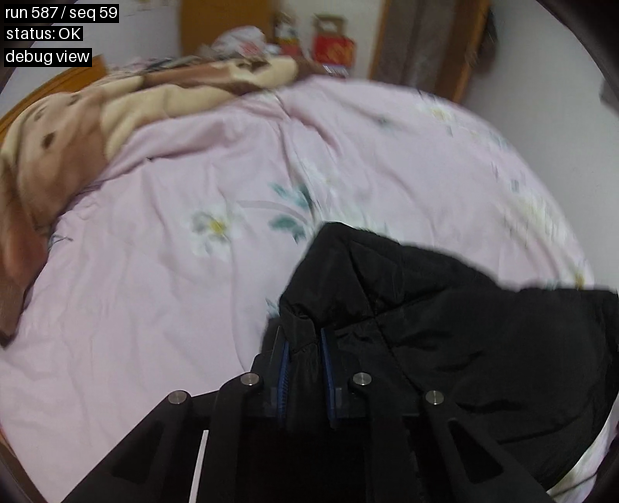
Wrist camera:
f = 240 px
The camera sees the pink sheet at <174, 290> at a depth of 0.254 m.
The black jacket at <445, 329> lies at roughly 0.148 m from the camera.
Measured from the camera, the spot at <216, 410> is 0.060 m away.
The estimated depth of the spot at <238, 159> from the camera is 0.384 m.
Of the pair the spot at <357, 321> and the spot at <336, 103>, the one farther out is the spot at <336, 103>.
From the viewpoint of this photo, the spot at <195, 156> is 0.397 m away.
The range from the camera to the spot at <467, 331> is 0.146 m.
